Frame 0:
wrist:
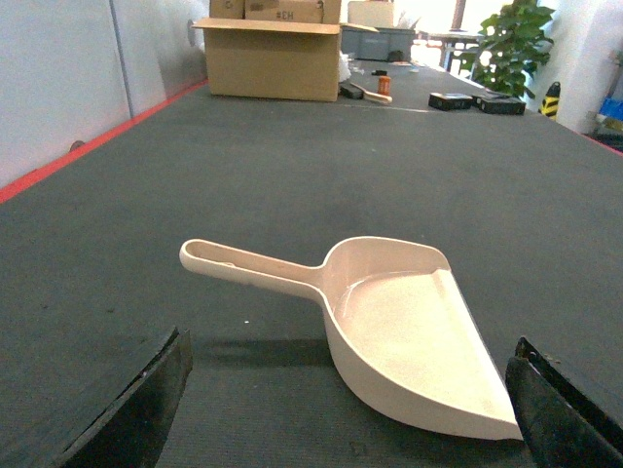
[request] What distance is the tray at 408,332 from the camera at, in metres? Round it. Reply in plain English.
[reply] Maybe 0.38 metres.
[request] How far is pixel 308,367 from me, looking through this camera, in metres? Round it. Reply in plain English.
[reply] I'd estimate 0.34 metres.
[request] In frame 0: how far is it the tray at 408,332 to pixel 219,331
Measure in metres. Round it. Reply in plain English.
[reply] ~0.19 metres
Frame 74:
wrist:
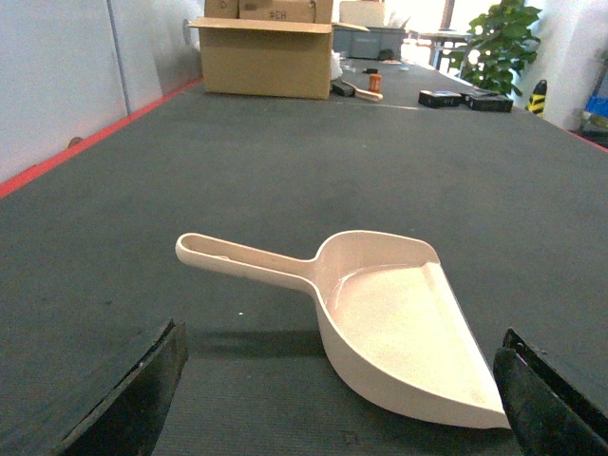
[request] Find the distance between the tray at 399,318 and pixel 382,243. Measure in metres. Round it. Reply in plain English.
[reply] Estimated: 0.10 metres.
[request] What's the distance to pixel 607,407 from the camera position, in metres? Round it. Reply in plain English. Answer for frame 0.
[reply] Pixel 607,407 sits about 0.07 metres away.
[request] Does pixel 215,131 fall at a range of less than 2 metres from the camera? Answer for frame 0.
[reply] yep
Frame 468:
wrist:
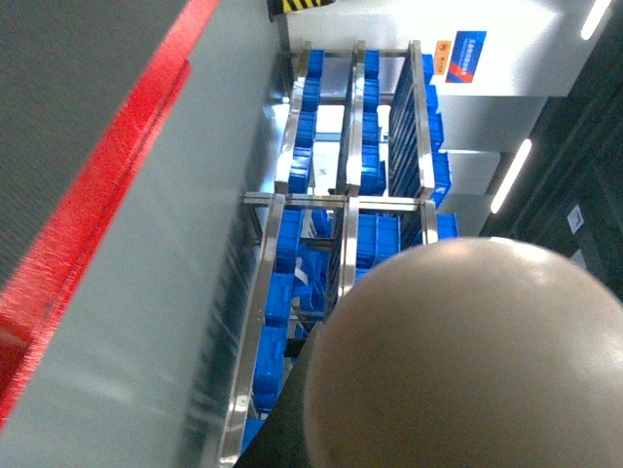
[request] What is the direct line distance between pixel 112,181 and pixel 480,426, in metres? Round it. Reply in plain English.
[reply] Around 0.22 metres.
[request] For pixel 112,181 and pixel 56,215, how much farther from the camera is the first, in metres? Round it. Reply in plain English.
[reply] Approximately 0.05 metres.
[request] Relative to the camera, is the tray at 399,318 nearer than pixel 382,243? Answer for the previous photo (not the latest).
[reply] yep
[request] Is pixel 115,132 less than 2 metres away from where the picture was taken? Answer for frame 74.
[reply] yep
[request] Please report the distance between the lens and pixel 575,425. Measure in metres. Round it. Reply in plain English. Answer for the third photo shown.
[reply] Estimated at 0.06 metres.
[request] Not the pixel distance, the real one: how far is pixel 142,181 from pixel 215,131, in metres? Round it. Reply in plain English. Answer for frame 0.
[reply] Straight line: 0.38 metres.
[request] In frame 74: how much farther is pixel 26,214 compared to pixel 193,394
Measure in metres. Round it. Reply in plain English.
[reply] by 0.28 metres
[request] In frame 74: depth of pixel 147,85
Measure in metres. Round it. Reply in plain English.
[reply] Estimated at 1.25 metres.
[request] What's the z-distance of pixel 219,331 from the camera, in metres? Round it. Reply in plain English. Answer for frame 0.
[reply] I'd estimate 0.38 metres.
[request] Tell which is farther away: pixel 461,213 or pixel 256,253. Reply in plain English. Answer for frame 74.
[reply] Pixel 461,213 is deeper.
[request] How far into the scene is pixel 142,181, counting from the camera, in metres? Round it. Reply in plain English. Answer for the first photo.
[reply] It's 0.73 metres away.
